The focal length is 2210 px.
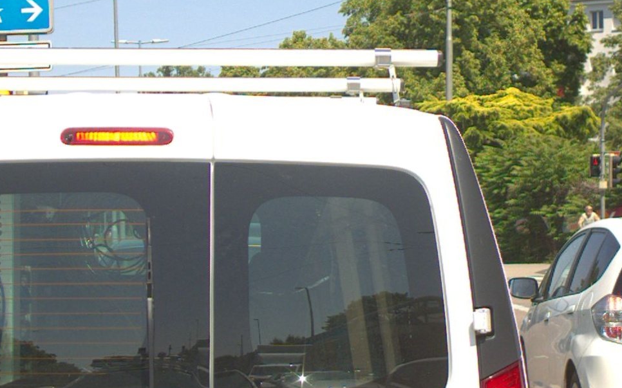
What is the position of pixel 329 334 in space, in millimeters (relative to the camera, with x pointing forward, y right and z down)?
(5353, 44, 339)

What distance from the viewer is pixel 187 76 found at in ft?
15.3

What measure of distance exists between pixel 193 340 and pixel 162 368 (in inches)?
4.2

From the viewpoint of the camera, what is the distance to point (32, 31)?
26.3m

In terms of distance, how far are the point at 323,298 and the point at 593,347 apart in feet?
27.3

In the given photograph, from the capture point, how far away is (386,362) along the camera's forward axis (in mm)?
4712

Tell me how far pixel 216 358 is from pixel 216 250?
0.22 metres

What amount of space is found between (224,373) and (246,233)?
0.31 meters

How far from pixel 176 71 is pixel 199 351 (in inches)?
28.4

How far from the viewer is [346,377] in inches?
177

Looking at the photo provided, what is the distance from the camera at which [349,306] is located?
5.04m

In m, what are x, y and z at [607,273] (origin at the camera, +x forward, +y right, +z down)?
(13.72, 1.83, 0.49)

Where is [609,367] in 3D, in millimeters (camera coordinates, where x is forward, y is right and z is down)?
(12987, 1751, 1010)

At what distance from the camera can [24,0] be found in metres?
26.2

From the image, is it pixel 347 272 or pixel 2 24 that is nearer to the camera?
pixel 347 272

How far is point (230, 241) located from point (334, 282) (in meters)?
0.58

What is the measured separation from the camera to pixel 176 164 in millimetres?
4467

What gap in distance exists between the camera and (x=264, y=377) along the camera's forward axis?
443cm

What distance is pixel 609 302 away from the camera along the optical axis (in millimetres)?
13243
